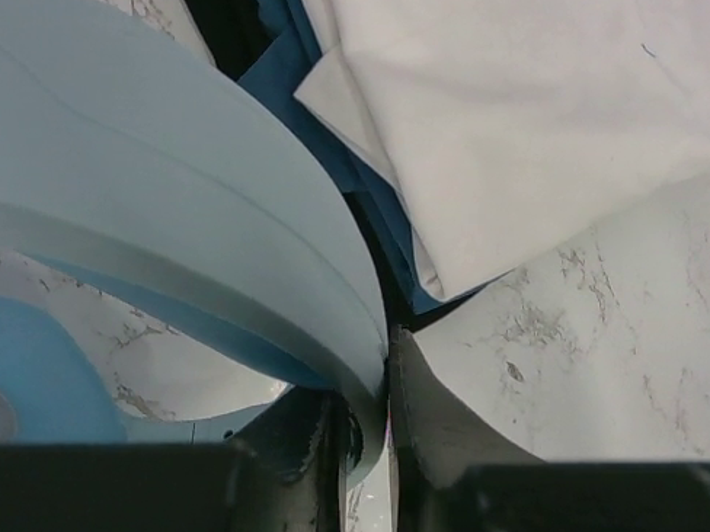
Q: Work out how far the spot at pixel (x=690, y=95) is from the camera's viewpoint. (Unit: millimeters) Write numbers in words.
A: Two hundred forty-five millimetres
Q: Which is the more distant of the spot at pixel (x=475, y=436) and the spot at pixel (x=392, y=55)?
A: The spot at pixel (x=392, y=55)
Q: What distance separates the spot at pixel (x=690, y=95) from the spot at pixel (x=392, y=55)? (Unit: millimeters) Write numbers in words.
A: One hundred thirty-six millimetres
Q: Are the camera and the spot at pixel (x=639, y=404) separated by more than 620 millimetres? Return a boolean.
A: False
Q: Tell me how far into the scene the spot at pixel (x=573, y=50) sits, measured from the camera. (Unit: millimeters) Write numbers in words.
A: Two hundred thirty-four millimetres
